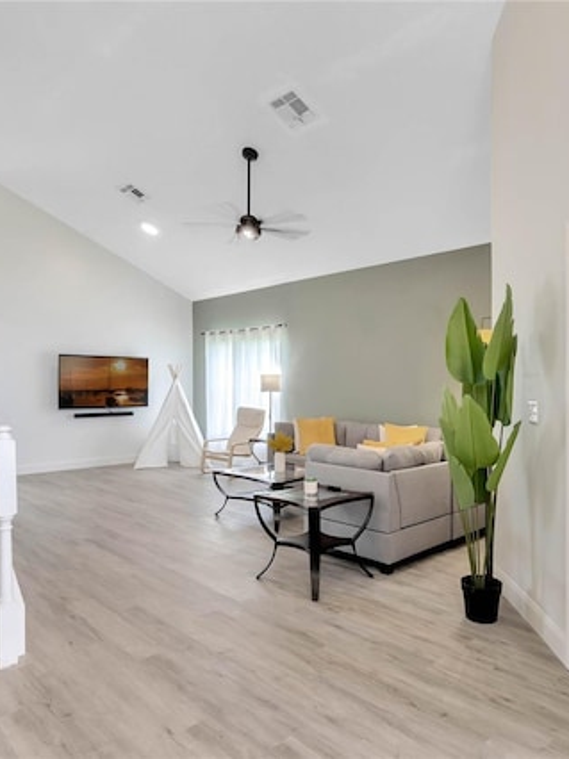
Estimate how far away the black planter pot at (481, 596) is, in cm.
282.6
